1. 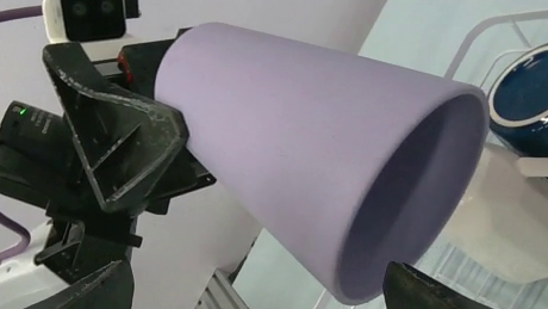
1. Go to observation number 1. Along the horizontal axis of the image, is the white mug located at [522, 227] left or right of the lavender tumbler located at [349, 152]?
right
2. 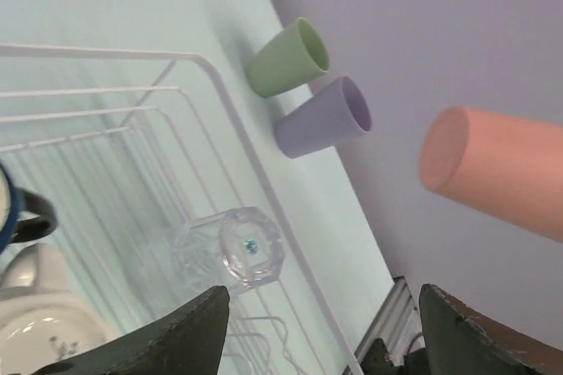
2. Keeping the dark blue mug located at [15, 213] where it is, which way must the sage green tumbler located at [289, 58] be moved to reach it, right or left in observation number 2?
left
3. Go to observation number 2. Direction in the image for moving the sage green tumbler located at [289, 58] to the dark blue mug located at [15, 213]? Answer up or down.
down
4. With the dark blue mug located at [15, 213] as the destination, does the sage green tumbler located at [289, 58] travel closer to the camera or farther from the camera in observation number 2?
closer
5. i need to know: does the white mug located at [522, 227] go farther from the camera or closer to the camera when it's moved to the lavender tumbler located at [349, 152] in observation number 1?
closer
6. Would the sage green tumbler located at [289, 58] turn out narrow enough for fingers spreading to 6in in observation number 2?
yep
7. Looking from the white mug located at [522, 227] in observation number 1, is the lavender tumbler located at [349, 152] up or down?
up
